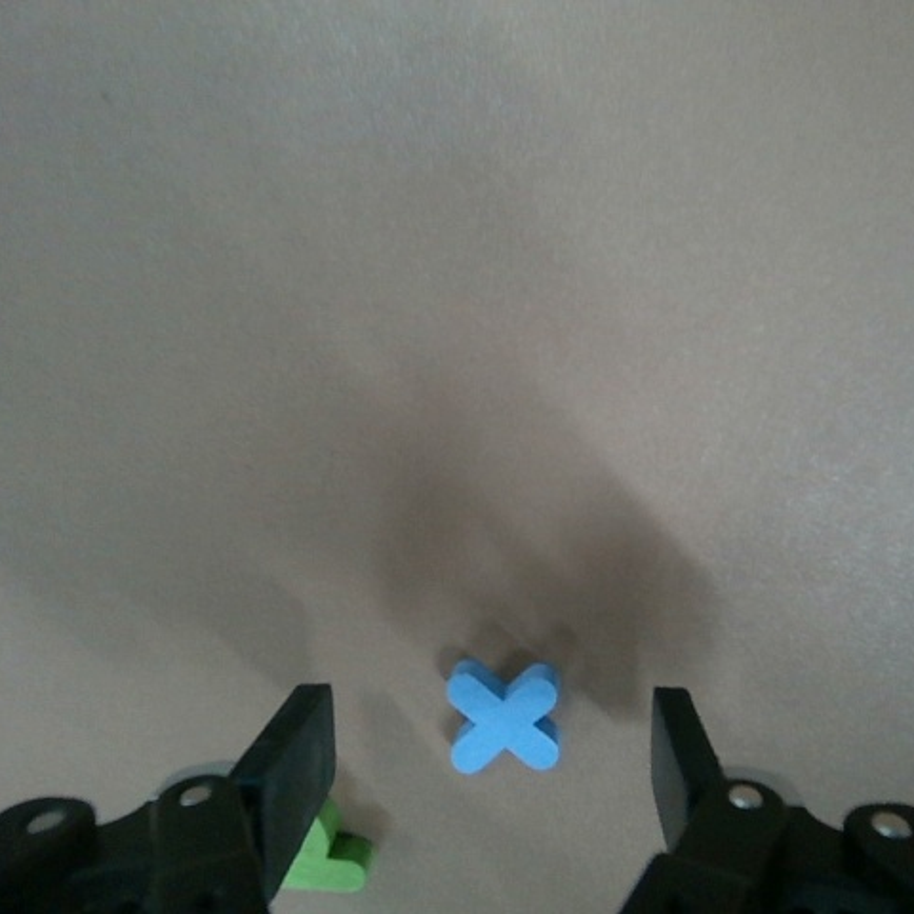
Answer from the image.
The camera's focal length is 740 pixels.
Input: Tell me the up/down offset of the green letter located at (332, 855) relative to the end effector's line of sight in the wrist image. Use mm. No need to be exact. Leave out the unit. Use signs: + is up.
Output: -30
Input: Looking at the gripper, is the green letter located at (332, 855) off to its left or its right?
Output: left
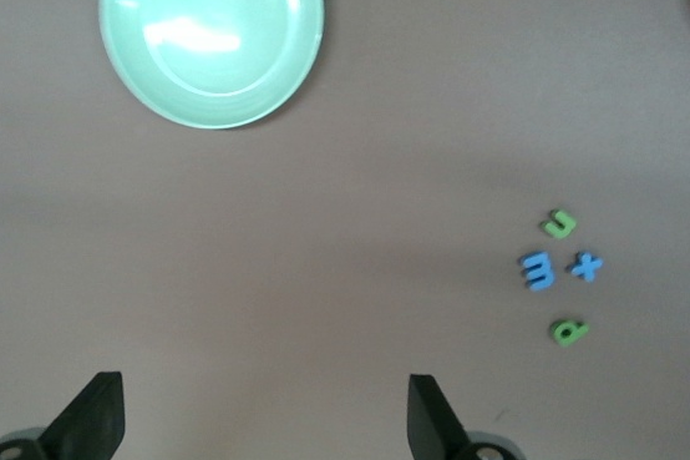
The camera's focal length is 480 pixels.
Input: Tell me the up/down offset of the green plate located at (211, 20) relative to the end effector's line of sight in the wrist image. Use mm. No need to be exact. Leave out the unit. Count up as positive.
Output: 221
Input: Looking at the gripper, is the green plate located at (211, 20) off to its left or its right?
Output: left
